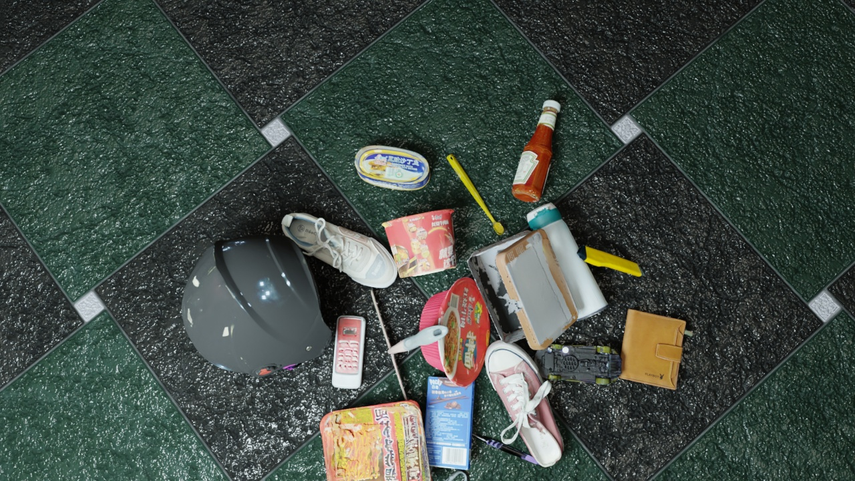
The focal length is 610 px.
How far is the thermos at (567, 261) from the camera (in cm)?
115.3
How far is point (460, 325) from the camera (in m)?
1.067
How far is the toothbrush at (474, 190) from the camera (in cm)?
120.5
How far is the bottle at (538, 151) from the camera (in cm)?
119.7
